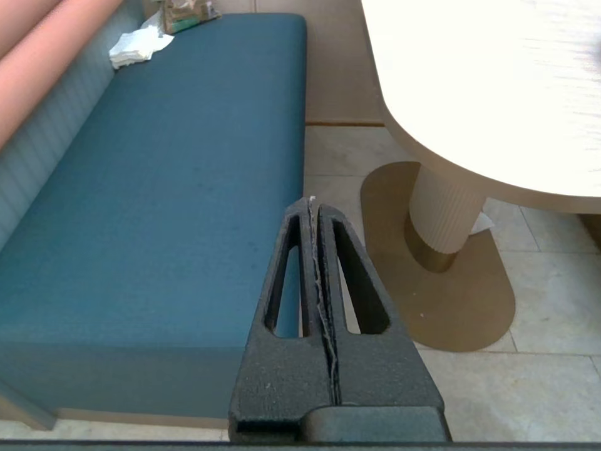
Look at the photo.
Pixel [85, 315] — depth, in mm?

570

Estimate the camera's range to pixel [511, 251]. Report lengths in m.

1.345

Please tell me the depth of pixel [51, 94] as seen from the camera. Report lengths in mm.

810

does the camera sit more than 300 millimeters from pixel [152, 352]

yes

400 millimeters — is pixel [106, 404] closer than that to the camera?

no

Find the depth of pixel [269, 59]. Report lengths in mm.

1104

